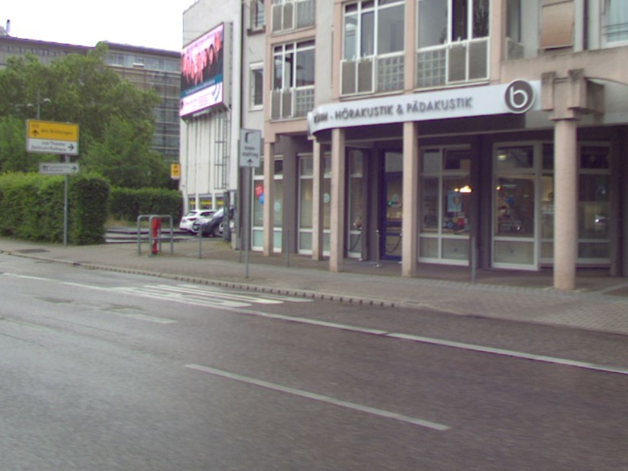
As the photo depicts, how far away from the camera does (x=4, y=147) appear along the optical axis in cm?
5426

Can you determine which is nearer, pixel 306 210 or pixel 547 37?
pixel 547 37

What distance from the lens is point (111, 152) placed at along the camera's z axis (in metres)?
60.4

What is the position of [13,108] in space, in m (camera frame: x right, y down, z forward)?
(-32.16, -13.21, 74.56)

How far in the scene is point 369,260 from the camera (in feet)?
71.2

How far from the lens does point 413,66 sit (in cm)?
1650

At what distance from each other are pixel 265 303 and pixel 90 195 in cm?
1597

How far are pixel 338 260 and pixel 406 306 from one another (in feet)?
31.5

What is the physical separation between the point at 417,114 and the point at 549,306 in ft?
18.6

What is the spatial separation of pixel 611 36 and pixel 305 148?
1081cm

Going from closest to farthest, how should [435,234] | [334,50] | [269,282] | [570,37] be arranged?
[570,37], [269,282], [334,50], [435,234]

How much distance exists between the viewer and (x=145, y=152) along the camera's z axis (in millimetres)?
73197

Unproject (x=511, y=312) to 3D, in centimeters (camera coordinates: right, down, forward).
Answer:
(346, 130, 1245)

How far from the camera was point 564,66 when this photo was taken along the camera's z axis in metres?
14.1

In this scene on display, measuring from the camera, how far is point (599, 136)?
17076 mm

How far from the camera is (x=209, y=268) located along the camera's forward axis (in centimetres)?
2103

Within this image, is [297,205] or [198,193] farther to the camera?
[198,193]

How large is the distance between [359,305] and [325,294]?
152cm

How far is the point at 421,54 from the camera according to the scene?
53.8 ft

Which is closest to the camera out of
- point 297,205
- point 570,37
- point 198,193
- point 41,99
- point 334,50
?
point 570,37

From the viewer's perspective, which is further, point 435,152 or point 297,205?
point 297,205

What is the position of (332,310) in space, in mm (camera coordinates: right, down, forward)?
(340, 1341, 13134)

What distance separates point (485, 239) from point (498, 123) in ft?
12.6
